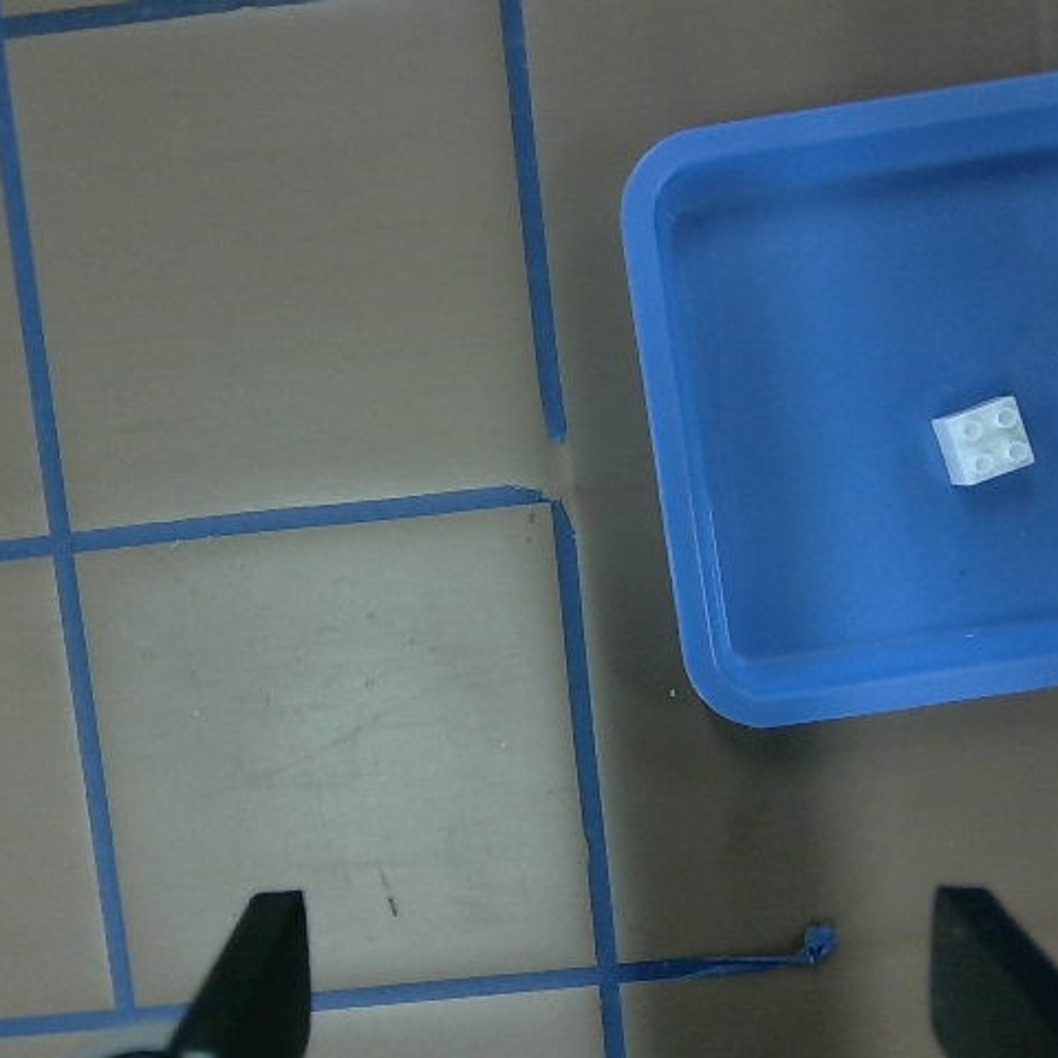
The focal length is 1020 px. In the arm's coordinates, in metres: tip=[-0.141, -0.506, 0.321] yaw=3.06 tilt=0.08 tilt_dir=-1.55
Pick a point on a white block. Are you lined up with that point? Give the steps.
White block: pixel (984, 439)
Spot straight below the gripper: (583, 628)
Error right in the image ≈ 0.181 m
Error up in the image ≈ 0.086 m
Image right, in the arm's axes = (cos(yaw), sin(yaw)) = (cos(3.06), sin(3.06)) = (-0.997, 0.082)
Image up, in the arm's axes = (-sin(yaw), cos(yaw)) = (-0.082, -0.997)
Move = error right · image right + error up · image up = 0.181 · (-0.997, 0.082) + 0.086 · (-0.082, -0.997) = (-0.188, -0.071) m
New position = tip + move = (-0.141, -0.506) + (-0.188, -0.071) = (-0.329, -0.577) m
Length of the move = √((-0.188)² + (-0.071)²) = 0.201 m
Lined up (within 0.02 m)? 0.201 ≥ 0.02, so no
